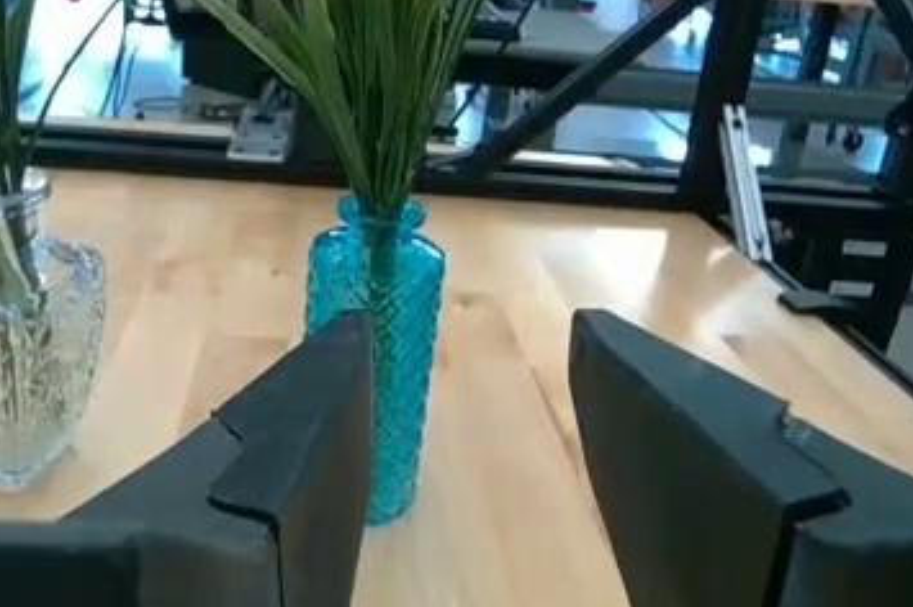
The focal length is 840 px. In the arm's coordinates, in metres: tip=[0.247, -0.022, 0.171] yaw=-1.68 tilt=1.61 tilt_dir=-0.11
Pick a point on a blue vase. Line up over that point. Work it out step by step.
Blue vase: pixel (376, 263)
Where the gripper would land: below the image
Offset right in the image ≈ -0.012 m
Offset up in the image ≈ 0.193 m
Image right, in the arm's axes = (cos(yaw), sin(yaw)) = (cos(-1.68), sin(-1.68)) = (-0.109, -0.994)
Image up, in the arm's axes = (-sin(yaw), cos(yaw)) = (0.994, -0.109)
Move = offset right × image right + offset up × image up = -0.012 × (-0.109, -0.994) + 0.193 × (0.994, -0.109) = (0.193, -0.009) m
New position = tip + move = (0.247, -0.022) + (0.193, -0.009) = (0.440, -0.031) m
Length of the move = √(0.193² + (-0.009)²) = 0.193 m
Already lined up (within 0.02 m)? 0.193 ≥ 0.02, so no
